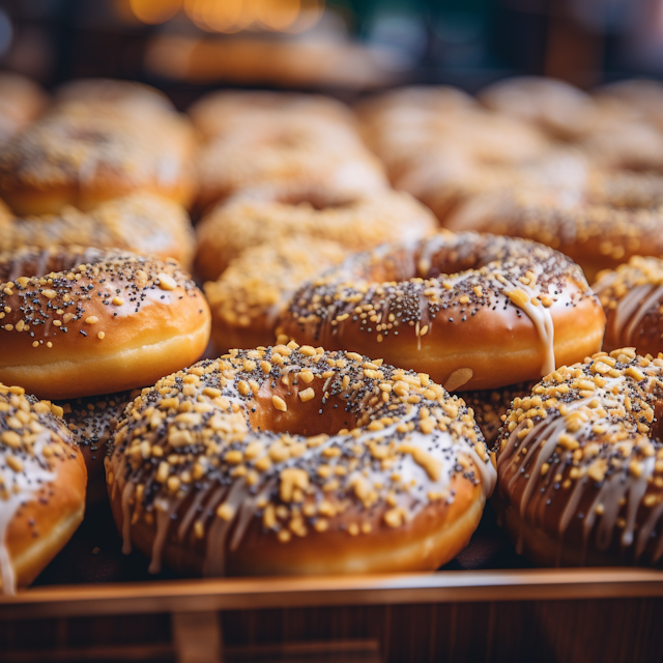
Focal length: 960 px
<question>Length of the doughnut located at x=296, y=467 (longest side)? Tell me briefly.</question>
<answer>It's 3.7 inches long.</answer>
